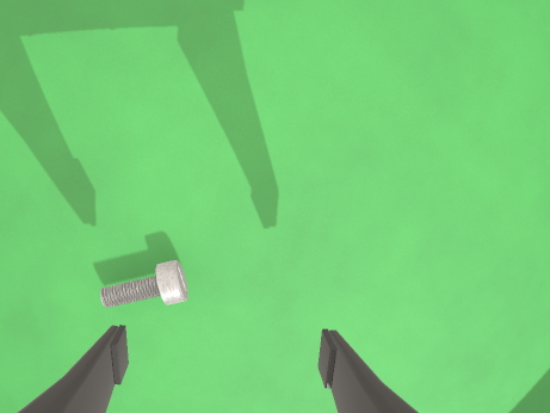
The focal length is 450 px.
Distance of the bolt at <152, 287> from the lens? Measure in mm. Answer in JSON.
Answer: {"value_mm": 191}
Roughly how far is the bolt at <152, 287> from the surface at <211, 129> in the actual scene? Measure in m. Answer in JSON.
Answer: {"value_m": 0.074}
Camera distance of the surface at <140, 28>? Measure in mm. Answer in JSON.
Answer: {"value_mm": 175}
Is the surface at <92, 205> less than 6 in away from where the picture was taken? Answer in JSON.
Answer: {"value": false}
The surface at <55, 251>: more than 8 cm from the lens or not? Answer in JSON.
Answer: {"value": true}
